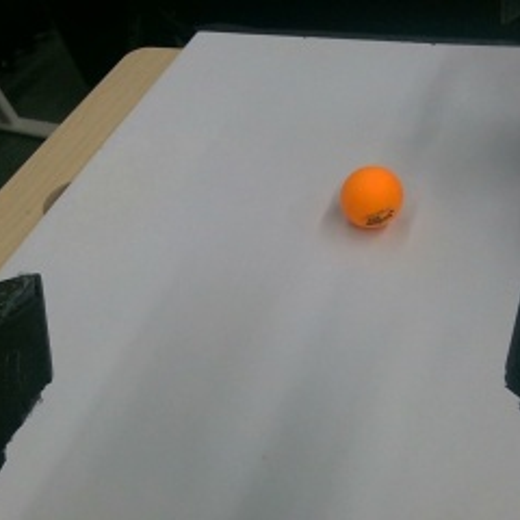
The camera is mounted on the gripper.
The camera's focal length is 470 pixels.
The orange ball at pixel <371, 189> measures 4 cm across.
